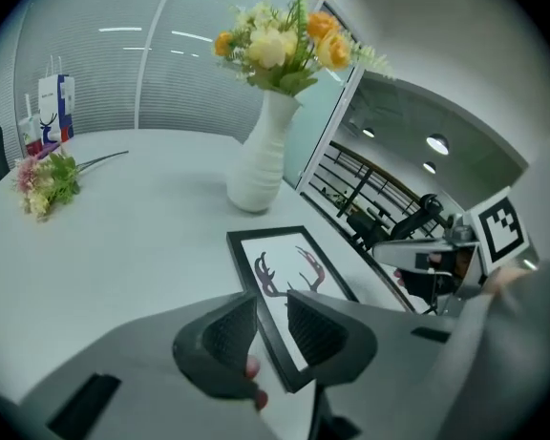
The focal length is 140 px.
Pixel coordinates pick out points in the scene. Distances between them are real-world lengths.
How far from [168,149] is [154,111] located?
0.901m

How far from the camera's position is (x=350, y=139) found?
4.605m

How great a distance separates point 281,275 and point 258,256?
0.136ft

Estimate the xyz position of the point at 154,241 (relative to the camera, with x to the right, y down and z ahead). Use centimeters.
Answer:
(-16.4, 3.1, 16.1)

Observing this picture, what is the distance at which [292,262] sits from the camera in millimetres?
212

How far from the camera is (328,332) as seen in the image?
63mm

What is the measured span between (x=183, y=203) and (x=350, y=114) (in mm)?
5985

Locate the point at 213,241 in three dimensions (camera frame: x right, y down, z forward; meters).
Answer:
(-0.091, 0.033, 0.201)

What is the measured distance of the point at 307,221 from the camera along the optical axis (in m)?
0.336

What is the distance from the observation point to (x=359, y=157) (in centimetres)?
166.3

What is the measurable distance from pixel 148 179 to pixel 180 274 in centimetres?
24.2

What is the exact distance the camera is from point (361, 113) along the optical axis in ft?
12.365

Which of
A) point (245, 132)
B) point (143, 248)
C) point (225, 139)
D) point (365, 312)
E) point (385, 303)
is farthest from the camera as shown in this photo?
point (245, 132)

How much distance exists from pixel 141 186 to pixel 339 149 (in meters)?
2.285

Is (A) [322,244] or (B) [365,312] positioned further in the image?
(A) [322,244]

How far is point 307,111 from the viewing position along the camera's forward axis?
2034 millimetres

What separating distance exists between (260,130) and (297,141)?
8.205ft

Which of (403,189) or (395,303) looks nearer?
(395,303)

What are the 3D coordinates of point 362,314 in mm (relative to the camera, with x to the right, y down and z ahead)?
(47, 51, 63)

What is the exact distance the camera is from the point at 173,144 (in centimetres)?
42.4

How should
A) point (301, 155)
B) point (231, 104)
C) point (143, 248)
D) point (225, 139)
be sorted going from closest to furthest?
point (143, 248)
point (225, 139)
point (231, 104)
point (301, 155)

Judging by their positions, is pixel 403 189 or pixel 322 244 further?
pixel 403 189

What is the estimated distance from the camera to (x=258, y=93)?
1.072 m
